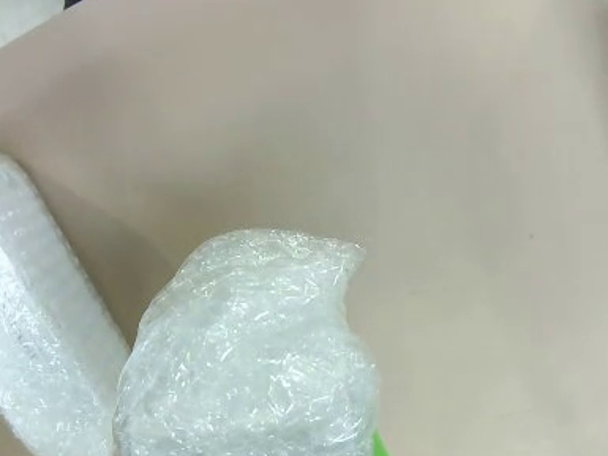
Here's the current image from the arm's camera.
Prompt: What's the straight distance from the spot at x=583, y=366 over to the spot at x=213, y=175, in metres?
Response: 0.269 m

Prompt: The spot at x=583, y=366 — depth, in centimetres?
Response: 34.7 cm

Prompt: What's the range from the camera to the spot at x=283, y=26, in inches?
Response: 11.5 in

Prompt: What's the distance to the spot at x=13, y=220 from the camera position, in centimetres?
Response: 24.0 cm

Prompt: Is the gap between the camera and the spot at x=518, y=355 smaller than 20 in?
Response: Yes

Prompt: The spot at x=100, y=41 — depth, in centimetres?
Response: 28.2 cm

